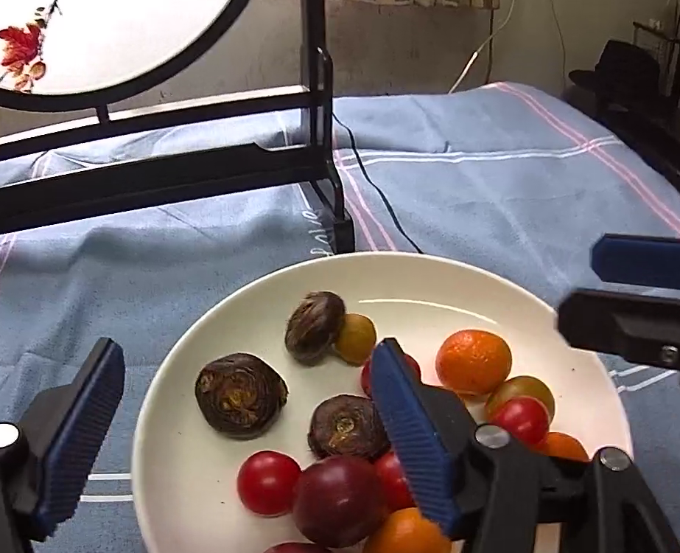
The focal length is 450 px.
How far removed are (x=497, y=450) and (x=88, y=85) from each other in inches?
12.97

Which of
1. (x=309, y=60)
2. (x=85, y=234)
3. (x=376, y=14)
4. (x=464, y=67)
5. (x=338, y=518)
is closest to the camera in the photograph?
(x=338, y=518)

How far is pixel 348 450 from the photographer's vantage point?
0.664ft

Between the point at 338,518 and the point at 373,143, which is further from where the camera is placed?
the point at 373,143

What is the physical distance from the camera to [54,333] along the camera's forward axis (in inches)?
10.01

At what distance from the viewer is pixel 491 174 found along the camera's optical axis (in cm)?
46.3

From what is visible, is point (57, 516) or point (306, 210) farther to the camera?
point (306, 210)

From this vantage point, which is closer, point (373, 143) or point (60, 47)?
point (60, 47)

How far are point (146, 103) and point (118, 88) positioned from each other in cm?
75.0

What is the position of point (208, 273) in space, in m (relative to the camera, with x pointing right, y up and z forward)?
(-0.098, 0.001, 0.331)

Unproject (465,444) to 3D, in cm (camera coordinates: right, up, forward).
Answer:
(2.6, -3.3, 8.4)

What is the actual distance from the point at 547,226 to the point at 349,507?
0.330 m

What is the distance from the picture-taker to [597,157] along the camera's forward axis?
49.2 cm

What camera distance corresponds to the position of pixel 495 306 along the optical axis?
0.927 feet

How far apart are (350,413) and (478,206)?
26.8 cm

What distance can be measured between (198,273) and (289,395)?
0.446 ft

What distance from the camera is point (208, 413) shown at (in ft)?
0.707

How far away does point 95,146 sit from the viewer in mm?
453

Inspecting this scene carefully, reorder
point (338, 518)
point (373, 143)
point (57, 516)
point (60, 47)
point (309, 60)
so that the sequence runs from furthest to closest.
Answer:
point (373, 143) > point (309, 60) > point (60, 47) > point (338, 518) > point (57, 516)

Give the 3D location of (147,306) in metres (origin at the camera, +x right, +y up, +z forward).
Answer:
(-0.135, -0.023, 0.300)

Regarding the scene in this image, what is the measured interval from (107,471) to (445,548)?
0.172m

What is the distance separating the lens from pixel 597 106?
107.7 cm

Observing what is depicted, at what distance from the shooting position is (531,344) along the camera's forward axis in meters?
0.268
